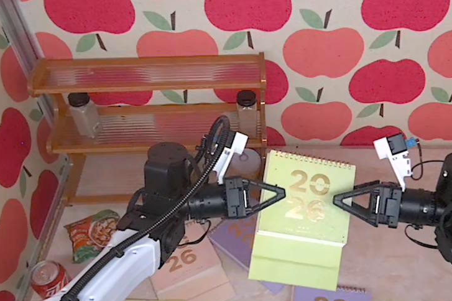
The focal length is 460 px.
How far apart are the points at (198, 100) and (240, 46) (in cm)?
18.5
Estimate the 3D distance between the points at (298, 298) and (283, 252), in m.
0.207
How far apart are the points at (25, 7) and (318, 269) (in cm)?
81.7
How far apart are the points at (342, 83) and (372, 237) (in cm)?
38.4
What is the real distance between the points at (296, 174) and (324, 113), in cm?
48.4
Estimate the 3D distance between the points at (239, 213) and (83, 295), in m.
0.279
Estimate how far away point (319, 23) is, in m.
1.007
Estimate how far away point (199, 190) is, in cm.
60.4
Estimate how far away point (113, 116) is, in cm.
118.2
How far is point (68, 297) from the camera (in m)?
0.479
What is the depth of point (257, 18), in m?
1.001
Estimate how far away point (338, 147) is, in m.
1.261
